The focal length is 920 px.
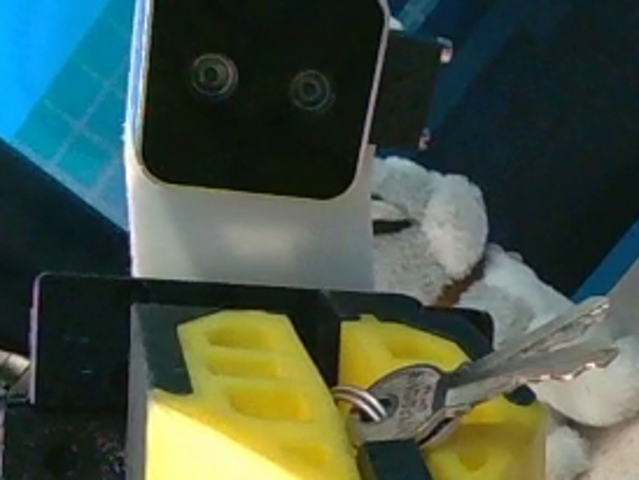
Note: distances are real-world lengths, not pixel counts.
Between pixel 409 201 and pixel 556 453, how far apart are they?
0.172m

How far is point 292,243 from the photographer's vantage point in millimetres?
185

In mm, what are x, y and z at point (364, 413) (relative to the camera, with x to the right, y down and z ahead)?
(7, 25, 131)

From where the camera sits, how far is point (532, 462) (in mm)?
125

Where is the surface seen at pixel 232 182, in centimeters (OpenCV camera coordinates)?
(-1.6, -1.0, 17.9)

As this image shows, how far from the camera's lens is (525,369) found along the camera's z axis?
127 millimetres

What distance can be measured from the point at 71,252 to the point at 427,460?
15.1 cm

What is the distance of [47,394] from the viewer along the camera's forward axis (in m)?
0.170

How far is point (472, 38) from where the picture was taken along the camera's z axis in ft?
2.327

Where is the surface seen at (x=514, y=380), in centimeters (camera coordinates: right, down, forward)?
(2.7, 2.0, 12.5)

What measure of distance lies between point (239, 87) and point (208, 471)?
8.2 cm

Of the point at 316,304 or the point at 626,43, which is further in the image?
the point at 626,43

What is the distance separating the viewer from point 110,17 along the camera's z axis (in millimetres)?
702

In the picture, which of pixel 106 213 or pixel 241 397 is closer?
pixel 241 397

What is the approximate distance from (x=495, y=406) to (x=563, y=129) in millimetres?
621

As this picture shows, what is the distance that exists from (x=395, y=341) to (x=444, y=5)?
58.7 cm

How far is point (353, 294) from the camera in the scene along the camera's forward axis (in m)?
0.180

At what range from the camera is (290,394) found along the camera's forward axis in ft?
0.417

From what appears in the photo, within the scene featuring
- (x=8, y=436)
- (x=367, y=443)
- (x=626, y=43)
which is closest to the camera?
(x=367, y=443)

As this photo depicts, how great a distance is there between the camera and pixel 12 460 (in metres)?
0.171

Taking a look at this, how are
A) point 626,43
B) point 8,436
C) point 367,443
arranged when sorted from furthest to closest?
point 626,43 → point 8,436 → point 367,443

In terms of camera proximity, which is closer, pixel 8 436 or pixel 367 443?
pixel 367 443
